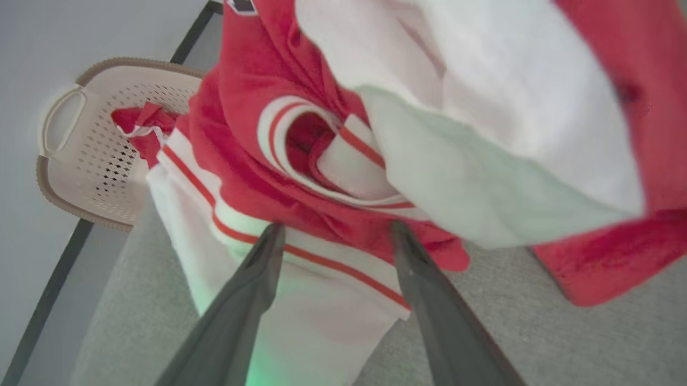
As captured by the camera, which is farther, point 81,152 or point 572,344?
point 81,152

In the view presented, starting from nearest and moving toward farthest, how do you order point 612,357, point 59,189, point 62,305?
point 612,357, point 59,189, point 62,305

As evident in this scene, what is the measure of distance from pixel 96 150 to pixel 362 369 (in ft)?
1.720

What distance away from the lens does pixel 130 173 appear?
473 mm

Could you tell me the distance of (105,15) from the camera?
0.361 m

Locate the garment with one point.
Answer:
(483,161)

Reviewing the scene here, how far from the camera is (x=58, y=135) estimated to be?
0.358m

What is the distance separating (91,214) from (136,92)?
21.9 centimetres

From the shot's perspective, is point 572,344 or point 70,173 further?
point 70,173

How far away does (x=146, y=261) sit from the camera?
5.73 inches

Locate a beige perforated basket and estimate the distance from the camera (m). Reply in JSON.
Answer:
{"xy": [80, 161], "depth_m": 0.391}

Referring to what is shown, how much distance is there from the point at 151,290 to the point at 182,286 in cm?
1.9

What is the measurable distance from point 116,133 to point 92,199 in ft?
0.422

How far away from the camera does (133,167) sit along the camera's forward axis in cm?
47.7

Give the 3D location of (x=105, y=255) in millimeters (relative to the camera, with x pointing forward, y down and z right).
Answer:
(465, 116, -434)

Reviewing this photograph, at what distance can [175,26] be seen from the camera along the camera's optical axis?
48.0 cm

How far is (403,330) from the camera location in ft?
0.420

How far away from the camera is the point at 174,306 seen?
0.138 meters

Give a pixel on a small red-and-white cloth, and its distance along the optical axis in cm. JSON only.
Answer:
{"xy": [141, 125], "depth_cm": 41.8}

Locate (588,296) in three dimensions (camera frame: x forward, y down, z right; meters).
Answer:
(0.123, 0.050, 0.117)
